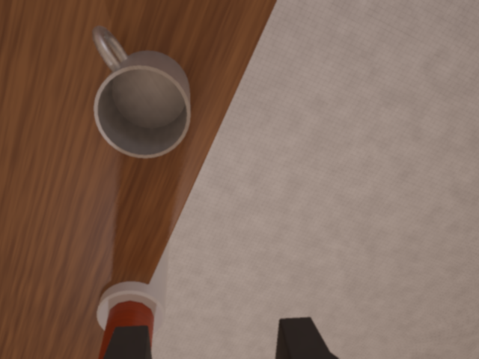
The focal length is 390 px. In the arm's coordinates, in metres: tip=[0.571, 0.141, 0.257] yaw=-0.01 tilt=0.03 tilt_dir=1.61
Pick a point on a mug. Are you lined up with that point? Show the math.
Mug: at (141, 99)
Where the gripper would land: (194, 89)
Offset right in the image ≈ -0.056 m
Offset up in the image ≈ -0.009 m
Image right, in the arm's axes = (cos(yaw), sin(yaw)) = (cos(-0.01), sin(-0.01)) = (1.000, -0.010)
Image up, in the arm's axes = (-sin(yaw), cos(yaw)) = (0.010, 1.000)
Move = offset right · image right + offset up · image up = -0.056 · (1.000, -0.010) + (-0.009) · (0.010, 1.000) = (-0.056, -0.008) m
Goal = tip + move = (0.571, 0.141) + (-0.056, -0.008) = (0.515, 0.133) m
Distance to move = √((-0.056)² + (-0.008)²) = 0.057 m
Lined up (within 0.02 m)? 0.057 ≥ 0.02, so no
